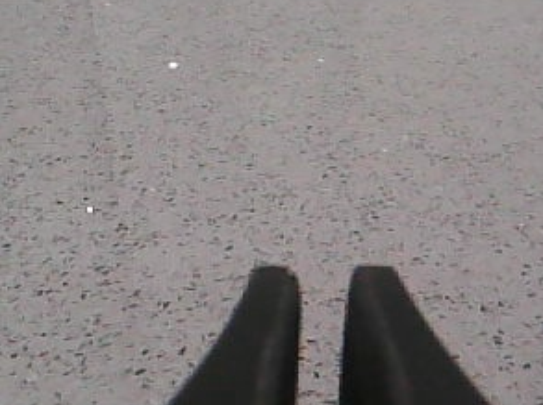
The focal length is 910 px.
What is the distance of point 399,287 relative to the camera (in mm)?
109

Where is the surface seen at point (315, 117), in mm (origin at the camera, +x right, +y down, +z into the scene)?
(19, -36, 392)

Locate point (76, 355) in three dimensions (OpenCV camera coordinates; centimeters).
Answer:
(-5.3, 4.1, 26.4)

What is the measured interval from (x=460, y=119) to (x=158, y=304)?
0.168 metres

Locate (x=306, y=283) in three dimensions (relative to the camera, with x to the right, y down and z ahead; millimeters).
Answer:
(11, 25, 288)

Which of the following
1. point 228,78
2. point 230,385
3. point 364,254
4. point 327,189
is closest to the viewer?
point 230,385

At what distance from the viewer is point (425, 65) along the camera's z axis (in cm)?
44.1

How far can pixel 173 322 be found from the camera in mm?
274

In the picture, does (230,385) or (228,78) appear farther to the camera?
(228,78)

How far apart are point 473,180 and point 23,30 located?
274 millimetres

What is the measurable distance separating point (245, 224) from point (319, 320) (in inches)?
2.27

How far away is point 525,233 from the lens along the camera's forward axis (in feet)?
1.010

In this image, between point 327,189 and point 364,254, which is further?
point 327,189

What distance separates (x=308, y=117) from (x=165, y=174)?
0.241 ft

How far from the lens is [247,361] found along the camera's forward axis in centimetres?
9.1

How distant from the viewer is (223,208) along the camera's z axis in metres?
0.329

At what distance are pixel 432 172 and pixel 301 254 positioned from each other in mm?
73

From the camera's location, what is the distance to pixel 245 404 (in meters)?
0.084

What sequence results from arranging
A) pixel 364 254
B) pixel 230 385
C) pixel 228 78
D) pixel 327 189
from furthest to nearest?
1. pixel 228 78
2. pixel 327 189
3. pixel 364 254
4. pixel 230 385

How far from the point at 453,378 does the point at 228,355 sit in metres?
0.021

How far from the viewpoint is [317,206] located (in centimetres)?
32.7

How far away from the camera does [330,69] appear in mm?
439

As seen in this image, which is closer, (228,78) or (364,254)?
(364,254)
